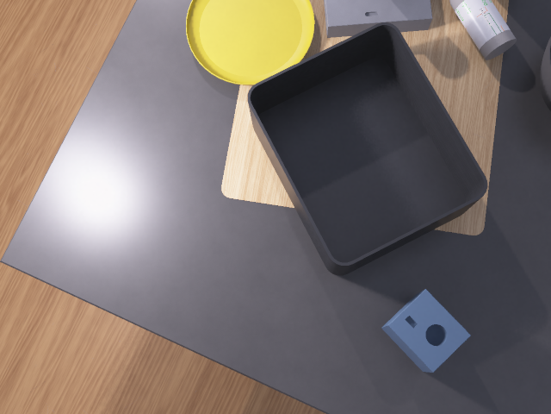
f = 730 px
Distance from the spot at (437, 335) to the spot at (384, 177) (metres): 0.223 meters
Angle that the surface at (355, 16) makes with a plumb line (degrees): 90 deg
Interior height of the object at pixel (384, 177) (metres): 0.101 meters
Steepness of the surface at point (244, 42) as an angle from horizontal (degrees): 0 deg
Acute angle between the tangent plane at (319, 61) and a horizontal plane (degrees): 90 deg
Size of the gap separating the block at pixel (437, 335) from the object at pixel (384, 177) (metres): 0.064 meters
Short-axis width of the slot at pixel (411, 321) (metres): 0.007 meters
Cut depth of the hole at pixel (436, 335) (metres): 0.020 meters
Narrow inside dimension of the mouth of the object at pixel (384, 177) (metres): 0.204 meters
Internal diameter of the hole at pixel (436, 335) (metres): 0.025 meters
